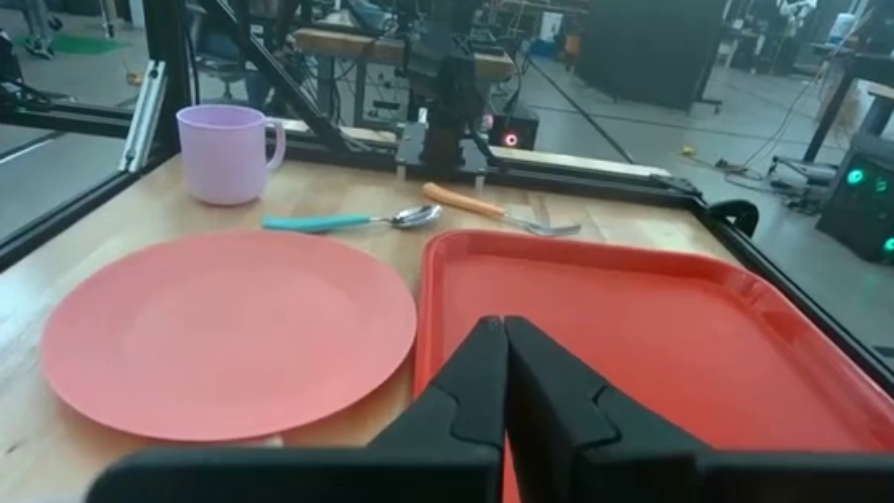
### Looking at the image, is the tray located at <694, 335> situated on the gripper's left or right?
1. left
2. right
2

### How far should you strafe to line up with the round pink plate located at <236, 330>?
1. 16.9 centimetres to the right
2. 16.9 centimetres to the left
2

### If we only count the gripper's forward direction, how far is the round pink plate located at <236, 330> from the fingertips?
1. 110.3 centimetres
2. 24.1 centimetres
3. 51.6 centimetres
2

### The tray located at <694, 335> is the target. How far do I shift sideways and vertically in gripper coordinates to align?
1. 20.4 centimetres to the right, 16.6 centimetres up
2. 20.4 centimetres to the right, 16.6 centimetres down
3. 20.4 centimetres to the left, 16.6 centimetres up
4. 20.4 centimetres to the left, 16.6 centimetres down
2

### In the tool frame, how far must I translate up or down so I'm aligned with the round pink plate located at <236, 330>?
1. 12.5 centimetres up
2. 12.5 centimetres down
2

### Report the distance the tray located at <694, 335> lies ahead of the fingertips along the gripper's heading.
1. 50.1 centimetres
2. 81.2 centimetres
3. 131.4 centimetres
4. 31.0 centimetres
4

